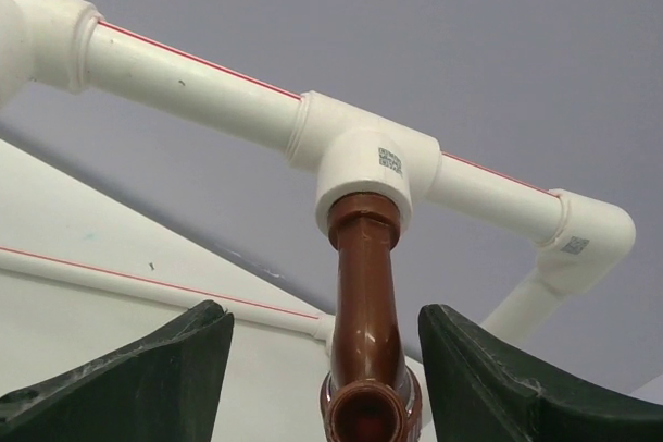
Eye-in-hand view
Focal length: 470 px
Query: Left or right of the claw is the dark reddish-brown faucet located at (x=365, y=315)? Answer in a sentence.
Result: Relative to the gripper, the dark reddish-brown faucet located at (x=365, y=315) is on the right.
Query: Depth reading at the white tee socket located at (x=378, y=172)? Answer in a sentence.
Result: The camera depth at the white tee socket located at (x=378, y=172) is 17.2 centimeters.
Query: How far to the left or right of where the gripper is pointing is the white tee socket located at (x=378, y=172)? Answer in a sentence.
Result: With respect to the gripper tips, the lateral displacement of the white tee socket located at (x=378, y=172) is 1.9 centimeters right.
